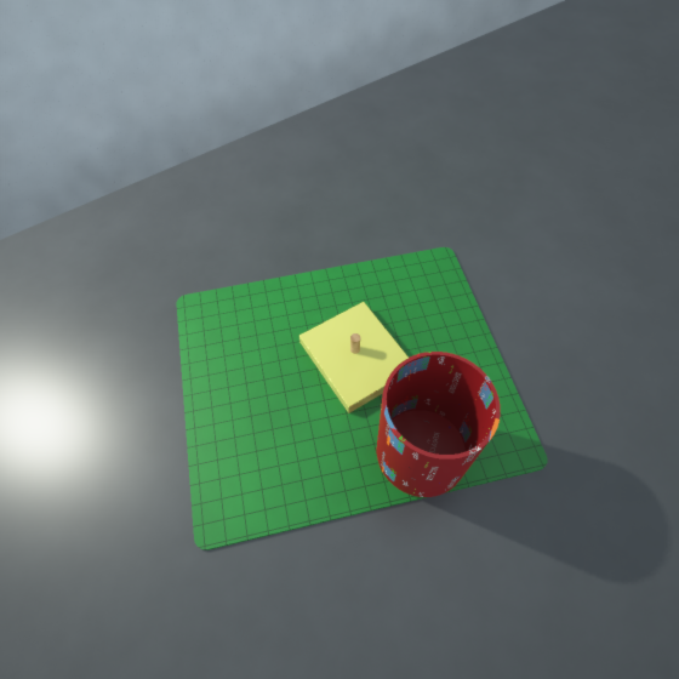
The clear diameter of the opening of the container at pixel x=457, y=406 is 7.3 cm.
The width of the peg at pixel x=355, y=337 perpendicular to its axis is 0.9 cm.
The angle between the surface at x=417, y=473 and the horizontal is 89 degrees.
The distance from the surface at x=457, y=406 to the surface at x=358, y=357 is 10.1 cm.
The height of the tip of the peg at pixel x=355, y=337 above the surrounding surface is 2.1 cm.
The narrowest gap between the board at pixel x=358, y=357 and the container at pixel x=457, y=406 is 2.4 cm.
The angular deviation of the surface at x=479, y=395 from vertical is 1 degree.
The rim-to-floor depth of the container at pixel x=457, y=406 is 9.5 cm.
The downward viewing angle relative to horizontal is 59 degrees.
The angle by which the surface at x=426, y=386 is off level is 89 degrees.
